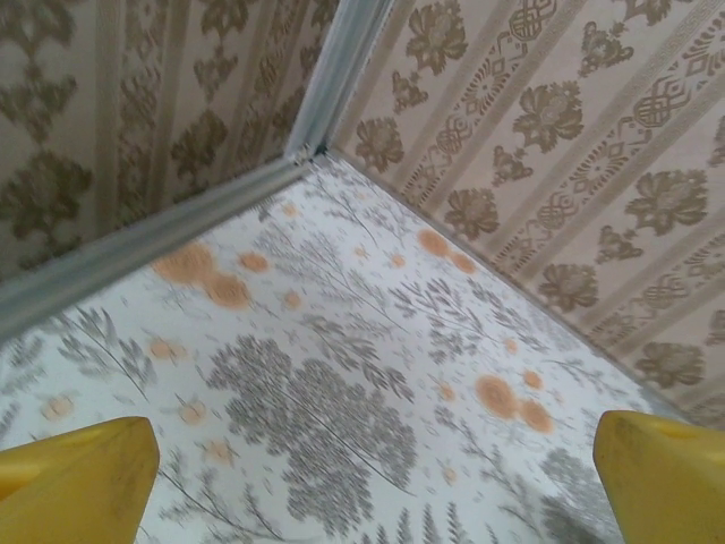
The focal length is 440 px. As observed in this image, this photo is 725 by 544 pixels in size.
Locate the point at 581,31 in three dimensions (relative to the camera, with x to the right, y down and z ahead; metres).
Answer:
(0.192, -0.216, 0.390)

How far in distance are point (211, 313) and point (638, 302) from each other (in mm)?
442

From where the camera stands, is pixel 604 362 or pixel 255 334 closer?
pixel 255 334

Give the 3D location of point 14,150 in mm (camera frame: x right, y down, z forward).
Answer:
(-207, -72, 257)

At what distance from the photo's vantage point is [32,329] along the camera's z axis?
258mm

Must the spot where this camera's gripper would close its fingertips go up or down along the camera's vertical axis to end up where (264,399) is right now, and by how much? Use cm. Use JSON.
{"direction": "down", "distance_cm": 4.9}

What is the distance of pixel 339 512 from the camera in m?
0.265

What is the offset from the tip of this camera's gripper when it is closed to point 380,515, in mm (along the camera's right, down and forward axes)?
(7, 117, 180)

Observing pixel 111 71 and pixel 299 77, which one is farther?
pixel 299 77

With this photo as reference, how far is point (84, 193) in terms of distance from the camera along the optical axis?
32.4 cm

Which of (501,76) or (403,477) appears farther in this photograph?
(501,76)

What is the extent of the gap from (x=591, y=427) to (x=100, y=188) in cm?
46.8

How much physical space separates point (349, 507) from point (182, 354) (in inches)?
5.65

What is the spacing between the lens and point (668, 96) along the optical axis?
382 mm

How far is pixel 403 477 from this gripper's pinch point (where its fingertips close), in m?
0.230

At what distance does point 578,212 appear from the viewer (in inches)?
18.40

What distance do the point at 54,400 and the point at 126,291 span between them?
83 mm

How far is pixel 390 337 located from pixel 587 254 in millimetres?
260

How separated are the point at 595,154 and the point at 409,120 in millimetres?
201

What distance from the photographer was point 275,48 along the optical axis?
15.79 inches

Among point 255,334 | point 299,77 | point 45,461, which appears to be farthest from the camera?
point 299,77

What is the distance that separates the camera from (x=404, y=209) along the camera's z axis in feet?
1.685

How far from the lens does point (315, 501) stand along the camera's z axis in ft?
0.864

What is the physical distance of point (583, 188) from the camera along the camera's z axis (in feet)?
1.488

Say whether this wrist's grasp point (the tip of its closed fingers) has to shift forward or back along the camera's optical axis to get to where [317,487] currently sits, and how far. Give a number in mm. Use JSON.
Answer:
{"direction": "forward", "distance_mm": 175}

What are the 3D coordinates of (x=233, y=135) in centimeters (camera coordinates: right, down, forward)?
(-13.3, -13.7, 44.0)

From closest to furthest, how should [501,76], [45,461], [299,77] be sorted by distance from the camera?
[45,461], [501,76], [299,77]
